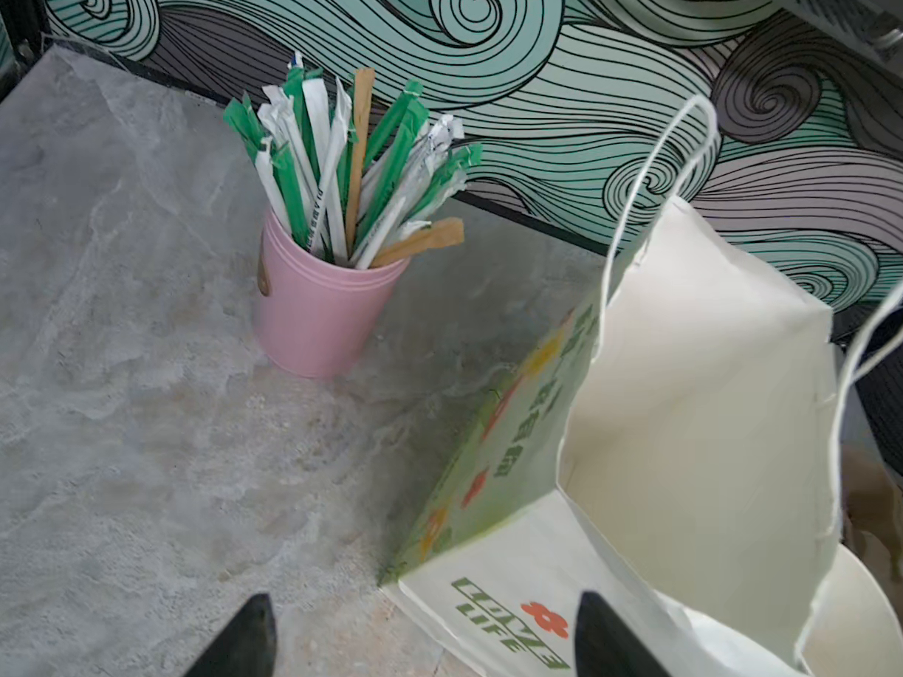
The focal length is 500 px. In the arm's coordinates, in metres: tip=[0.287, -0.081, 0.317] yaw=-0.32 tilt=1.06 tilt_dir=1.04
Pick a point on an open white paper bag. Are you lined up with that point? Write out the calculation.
Open white paper bag: at (693, 408)
Going straight down, the gripper lands at: (271, 641)
Gap right in the picture ≈ 0.254 m
Gap up in the picture ≈ 0.130 m
Picture right, in the arm's axes = (cos(yaw), sin(yaw)) = (cos(-0.32), sin(-0.32)) = (0.949, -0.315)
Picture up, in the arm's axes = (-sin(yaw), cos(yaw)) = (0.315, 0.949)
Move = gap right × picture right + gap up × picture up = 0.254 × (0.949, -0.315) + 0.130 × (0.315, 0.949) = (0.282, 0.043) m
Goal = tip + move = (0.287, -0.081) + (0.282, 0.043) = (0.569, -0.038) m
Distance to move = √(0.282² + 0.043²) = 0.285 m
Lined up (within 0.02 m)? 0.285 ≥ 0.02, so no
